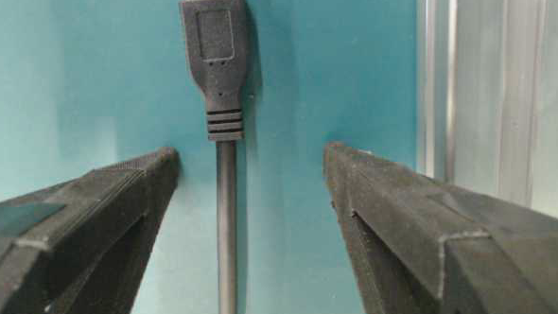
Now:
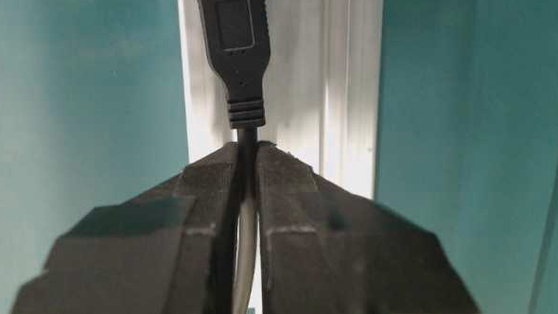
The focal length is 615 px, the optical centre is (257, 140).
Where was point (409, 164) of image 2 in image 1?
out of view
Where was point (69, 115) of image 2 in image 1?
out of view
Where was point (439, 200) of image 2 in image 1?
out of view
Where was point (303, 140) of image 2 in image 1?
out of view
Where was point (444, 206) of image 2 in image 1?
out of view
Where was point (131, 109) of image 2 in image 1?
out of view
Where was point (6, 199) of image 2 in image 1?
out of view
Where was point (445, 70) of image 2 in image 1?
out of view
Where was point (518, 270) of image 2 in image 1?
out of view
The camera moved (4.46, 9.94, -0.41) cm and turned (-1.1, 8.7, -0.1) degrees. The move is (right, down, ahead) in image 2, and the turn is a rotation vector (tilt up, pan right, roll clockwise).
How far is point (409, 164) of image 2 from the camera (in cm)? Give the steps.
Same point in image 1: out of view, so can't triangulate
Depth by eye ≈ 23.2 cm
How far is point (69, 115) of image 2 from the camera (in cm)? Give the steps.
Same point in image 1: out of view, so can't triangulate
Depth by eye ≈ 20.8 cm
